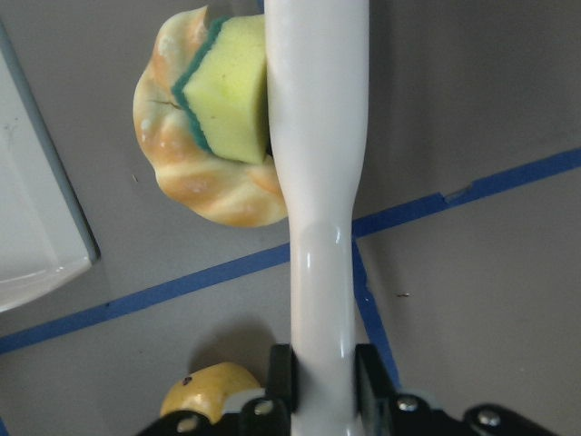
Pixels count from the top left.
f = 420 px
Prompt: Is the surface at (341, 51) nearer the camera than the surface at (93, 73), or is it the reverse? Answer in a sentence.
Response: It looks like the surface at (341, 51) is nearer.

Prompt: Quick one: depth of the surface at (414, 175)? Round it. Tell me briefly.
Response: About 22 centimeters from the camera.

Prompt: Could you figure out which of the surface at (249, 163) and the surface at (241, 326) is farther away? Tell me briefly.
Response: The surface at (241, 326).

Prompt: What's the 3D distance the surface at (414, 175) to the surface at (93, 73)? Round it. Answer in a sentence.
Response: It's about 17 centimeters.

